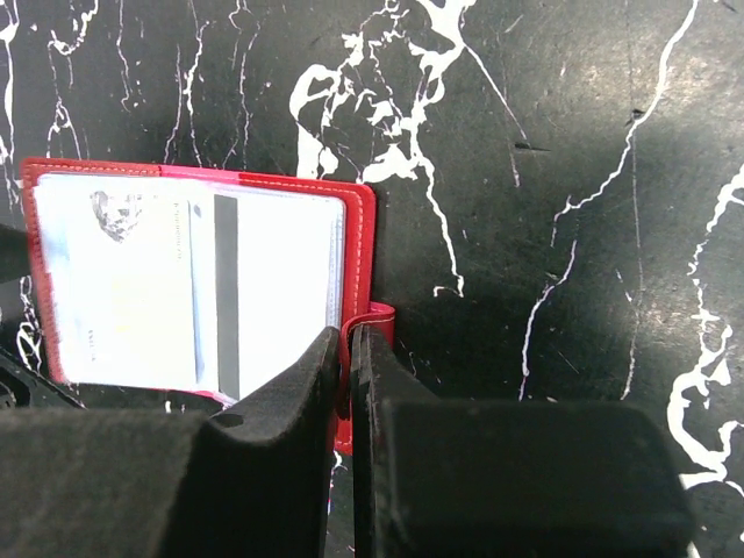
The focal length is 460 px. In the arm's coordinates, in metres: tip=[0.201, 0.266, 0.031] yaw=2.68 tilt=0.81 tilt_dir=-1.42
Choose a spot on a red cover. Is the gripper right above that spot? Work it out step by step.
Red cover: at (357, 310)
Spot straight below the gripper: (370, 322)
Offset right in the image ~ -0.005 m
Offset up in the image ~ 0.003 m
Image right, in the arm's axes = (cos(yaw), sin(yaw)) = (cos(2.68), sin(2.68)) = (-0.895, 0.445)
Image up, in the arm's axes = (-sin(yaw), cos(yaw)) = (-0.445, -0.895)
Move = offset right * image right + offset up * image up = -0.005 * (-0.895, 0.445) + 0.003 * (-0.445, -0.895) = (0.003, -0.005) m
Target = tip + move = (0.201, 0.266) + (0.003, -0.005) = (0.204, 0.261) m
Distance to move = sqrt(0.003**2 + (-0.005)**2) = 0.006 m
Lined up (within 0.02 m)? 0.006 < 0.02, so yes
